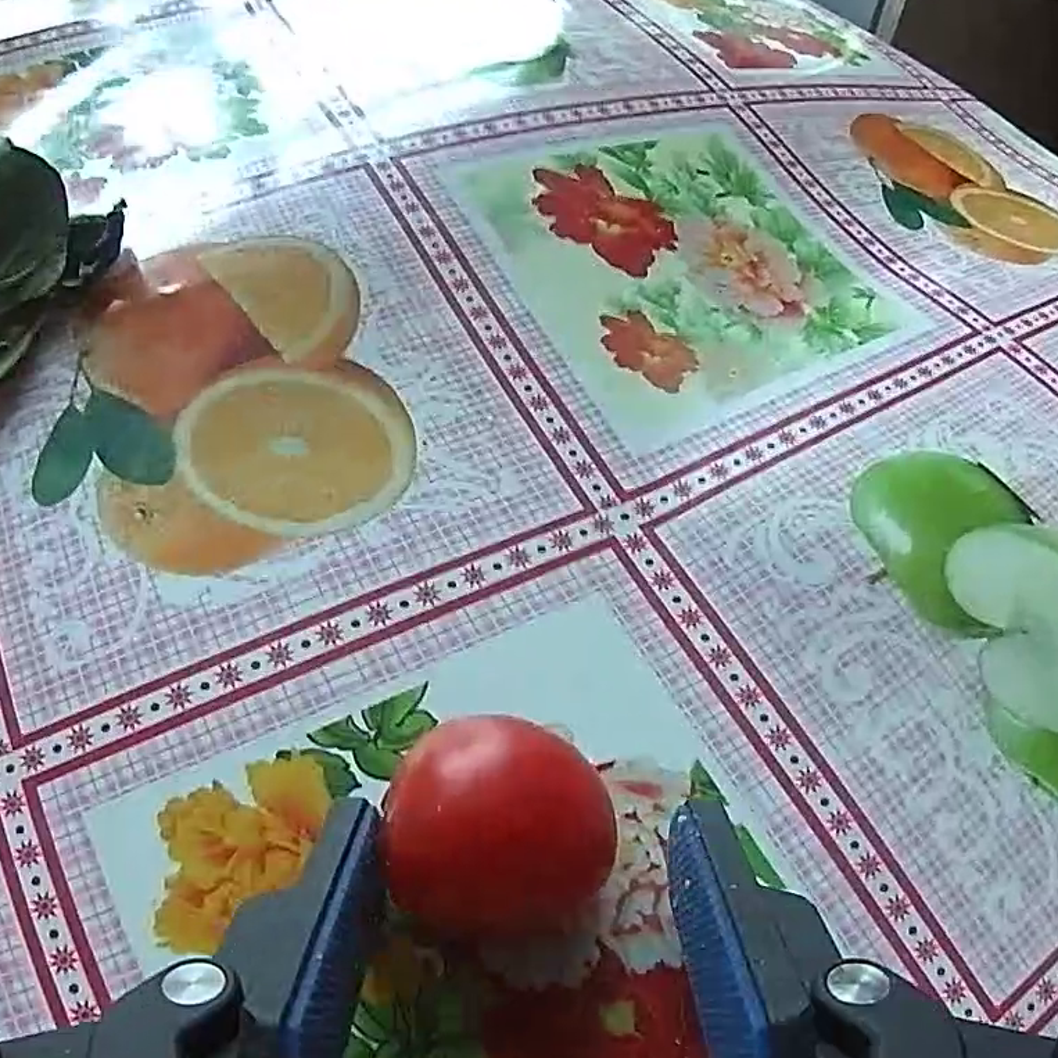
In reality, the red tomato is 3.2 centimeters wide.
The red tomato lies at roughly 10.8 centimeters from the camera.
